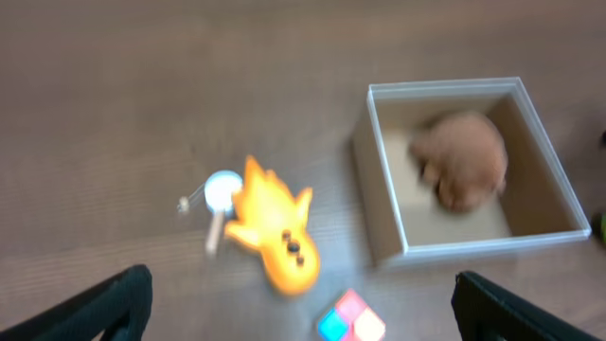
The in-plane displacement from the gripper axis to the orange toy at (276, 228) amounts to 2.9cm left and 12.5cm down.
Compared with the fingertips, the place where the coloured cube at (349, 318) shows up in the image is lower.
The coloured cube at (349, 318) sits 23.8cm from the gripper's fingertips.
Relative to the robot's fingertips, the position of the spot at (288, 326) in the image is lower.
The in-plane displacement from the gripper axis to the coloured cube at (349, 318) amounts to 4.5cm right and 19.0cm down.
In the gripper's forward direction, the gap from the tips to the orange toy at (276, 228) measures 19.4cm.
